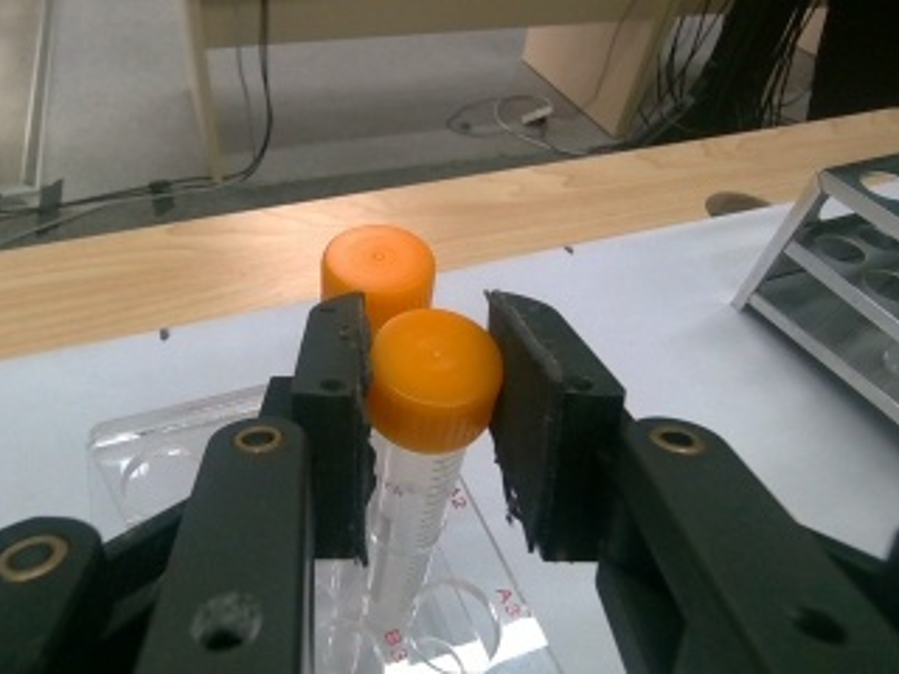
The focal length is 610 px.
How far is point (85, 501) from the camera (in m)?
0.203
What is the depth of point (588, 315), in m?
0.276
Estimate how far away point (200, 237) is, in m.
0.334
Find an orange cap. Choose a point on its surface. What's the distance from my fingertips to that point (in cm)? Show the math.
Where the fingertips would meet: at (418, 347), depth ≈ 11.2 cm
Orange cap: at (436, 358), depth ≈ 8.2 cm
Forward = object depth - fingertip depth = 8.2 - 11.2 = -3.0 cm
Right of the fingertips ≈ 0.0 cm
Down from the fingertips ≈ 0.1 cm
Distance = √(forward² + right² + down²) = √((-3.0)² + 0.0² + 0.1²) = 3.0 cm
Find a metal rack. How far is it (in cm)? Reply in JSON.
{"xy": [855, 268], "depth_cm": 23.8}
